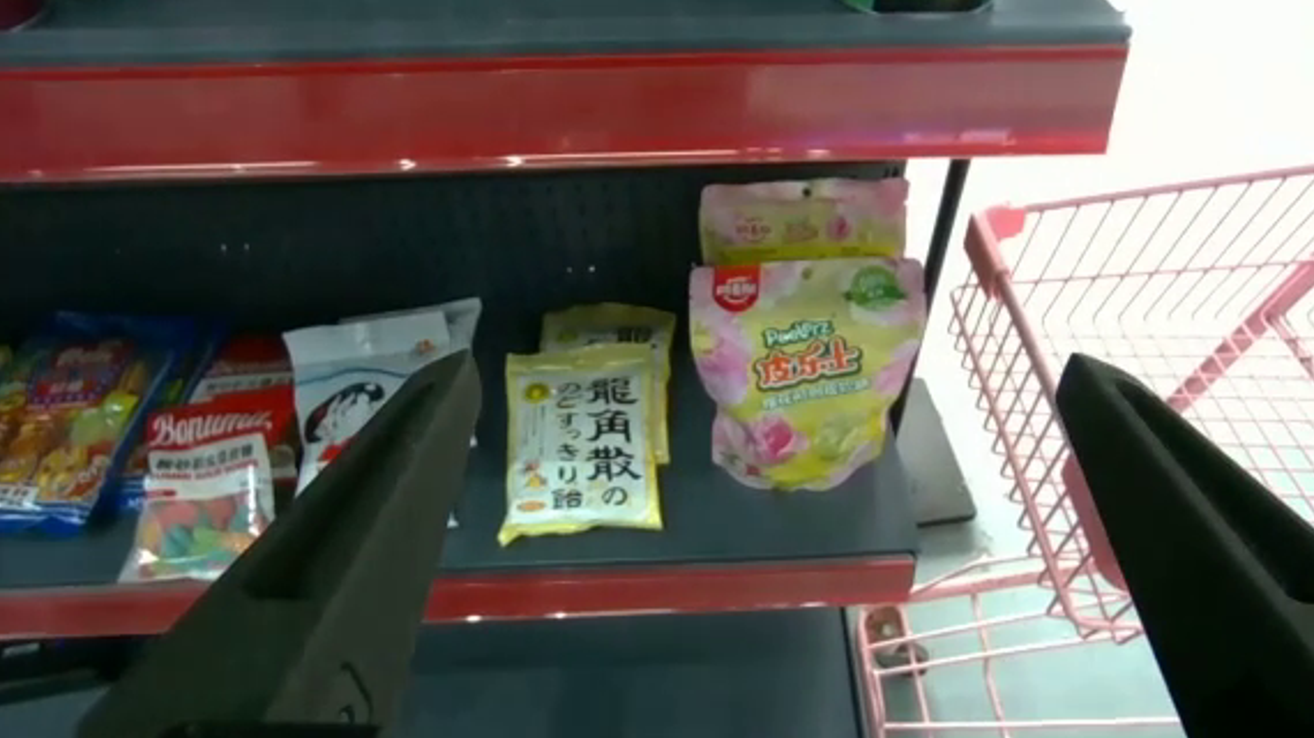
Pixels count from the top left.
To grasp the yellow bag near (579, 471), what opening width is needed? No need to be exact. Tell me briefly.
The real-world width of the yellow bag near (579, 471) is close to 12 cm.

